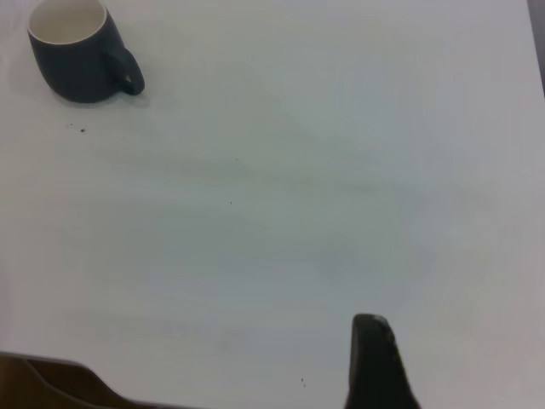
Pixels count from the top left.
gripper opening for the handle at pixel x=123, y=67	1.1 in
